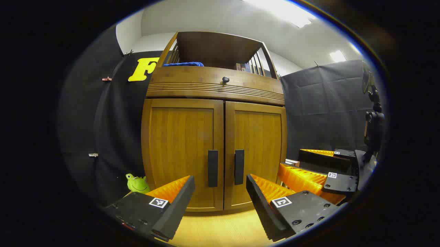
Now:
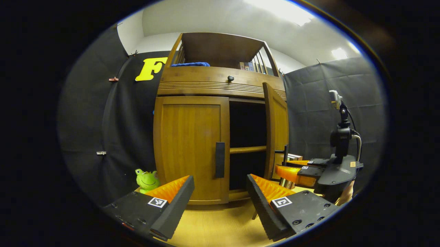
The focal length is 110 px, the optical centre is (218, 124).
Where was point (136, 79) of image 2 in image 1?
[129, 79]
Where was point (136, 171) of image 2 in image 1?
[127, 175]
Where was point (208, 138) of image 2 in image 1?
[199, 144]
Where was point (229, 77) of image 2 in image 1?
[224, 78]
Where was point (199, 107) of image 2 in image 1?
[190, 111]
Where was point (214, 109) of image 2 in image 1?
[206, 114]
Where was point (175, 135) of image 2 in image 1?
[164, 140]
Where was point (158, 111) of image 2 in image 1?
[146, 114]
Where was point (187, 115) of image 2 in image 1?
[177, 119]
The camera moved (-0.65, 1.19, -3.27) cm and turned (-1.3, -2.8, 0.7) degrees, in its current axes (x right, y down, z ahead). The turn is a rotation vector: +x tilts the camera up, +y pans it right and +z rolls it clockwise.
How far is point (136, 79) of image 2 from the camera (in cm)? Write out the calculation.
Same point in image 1: (129, 79)
Lens distortion: too large to triangulate
Depth by eye ≈ 70.4 cm
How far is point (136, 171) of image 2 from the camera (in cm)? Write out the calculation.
Same point in image 1: (127, 175)
Lens distortion: too large to triangulate
Depth by eye ≈ 41.4 cm
